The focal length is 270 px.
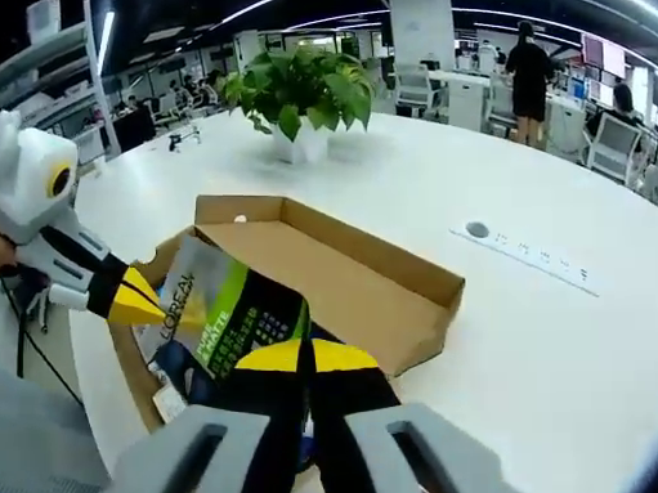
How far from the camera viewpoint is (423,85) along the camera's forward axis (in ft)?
8.696

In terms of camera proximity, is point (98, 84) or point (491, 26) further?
point (491, 26)

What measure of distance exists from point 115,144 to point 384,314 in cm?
218.3

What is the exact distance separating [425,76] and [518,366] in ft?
10.803

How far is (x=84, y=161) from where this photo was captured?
140.0cm

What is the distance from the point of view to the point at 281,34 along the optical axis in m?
4.915

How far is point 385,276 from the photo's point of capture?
0.325m

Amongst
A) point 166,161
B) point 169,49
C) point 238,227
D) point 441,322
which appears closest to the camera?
point 441,322

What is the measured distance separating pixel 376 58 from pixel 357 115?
18.490 ft

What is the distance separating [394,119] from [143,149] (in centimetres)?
123.2

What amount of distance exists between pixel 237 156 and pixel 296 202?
476mm

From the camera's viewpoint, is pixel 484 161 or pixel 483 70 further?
pixel 483 70

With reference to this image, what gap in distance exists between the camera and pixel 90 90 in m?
1.128

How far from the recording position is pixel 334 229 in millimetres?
367

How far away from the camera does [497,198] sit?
1.524ft

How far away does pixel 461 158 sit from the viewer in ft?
2.032

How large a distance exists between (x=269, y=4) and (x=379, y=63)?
9.596 ft

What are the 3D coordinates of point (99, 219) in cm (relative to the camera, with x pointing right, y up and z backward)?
(-64.0, 6.0, -55.8)

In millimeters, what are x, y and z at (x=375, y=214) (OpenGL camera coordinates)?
(80, 54, -460)

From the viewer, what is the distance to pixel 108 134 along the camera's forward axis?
1.404 metres

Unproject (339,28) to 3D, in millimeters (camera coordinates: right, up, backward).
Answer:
(350, 4853, -4658)

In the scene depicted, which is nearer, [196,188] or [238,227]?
[238,227]

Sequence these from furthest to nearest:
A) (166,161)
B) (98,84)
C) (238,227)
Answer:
(98,84) → (166,161) → (238,227)
